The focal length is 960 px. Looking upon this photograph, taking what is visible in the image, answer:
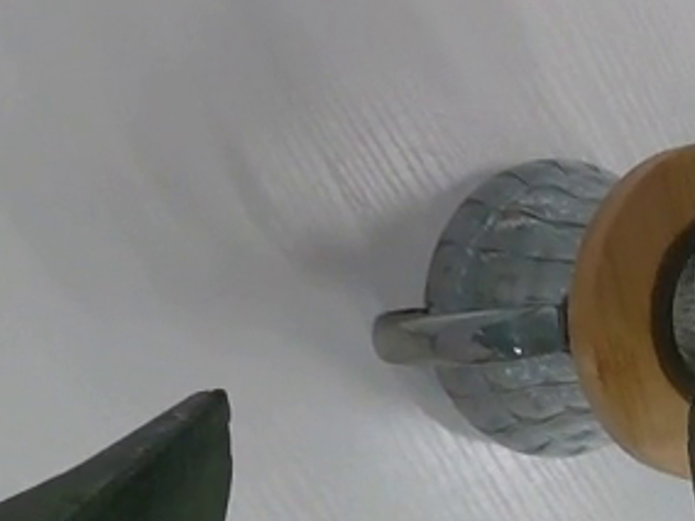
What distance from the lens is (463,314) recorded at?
0.935 feet

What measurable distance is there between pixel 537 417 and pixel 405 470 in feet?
0.17

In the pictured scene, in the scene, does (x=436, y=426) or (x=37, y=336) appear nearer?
(x=37, y=336)

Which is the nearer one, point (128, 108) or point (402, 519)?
point (128, 108)

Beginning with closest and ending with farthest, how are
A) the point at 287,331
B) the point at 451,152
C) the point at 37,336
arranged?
the point at 37,336
the point at 287,331
the point at 451,152

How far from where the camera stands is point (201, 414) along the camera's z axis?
13.8cm

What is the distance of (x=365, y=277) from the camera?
340 mm

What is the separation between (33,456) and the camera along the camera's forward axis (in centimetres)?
30.2

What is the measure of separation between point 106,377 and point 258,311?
0.171 feet

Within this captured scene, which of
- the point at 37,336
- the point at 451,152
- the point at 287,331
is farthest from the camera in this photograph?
the point at 451,152

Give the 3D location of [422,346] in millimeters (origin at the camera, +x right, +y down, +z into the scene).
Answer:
(23, 26, 288)

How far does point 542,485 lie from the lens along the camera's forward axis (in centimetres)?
36.1

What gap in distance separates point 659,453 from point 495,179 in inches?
5.02

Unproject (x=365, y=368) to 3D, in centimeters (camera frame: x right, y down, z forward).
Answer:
(0.7, 3.8, 33.9)

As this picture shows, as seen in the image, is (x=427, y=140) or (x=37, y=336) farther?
(x=427, y=140)

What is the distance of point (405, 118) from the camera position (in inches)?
13.64

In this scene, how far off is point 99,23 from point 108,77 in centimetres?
1.7

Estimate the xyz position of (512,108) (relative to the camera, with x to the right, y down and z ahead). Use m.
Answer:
(0.063, -0.058, 0.361)

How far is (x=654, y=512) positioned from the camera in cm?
37.9

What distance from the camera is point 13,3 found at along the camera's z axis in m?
0.31

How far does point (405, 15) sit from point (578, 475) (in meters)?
0.19

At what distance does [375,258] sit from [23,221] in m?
0.11

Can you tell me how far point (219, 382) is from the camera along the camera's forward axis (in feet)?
1.05
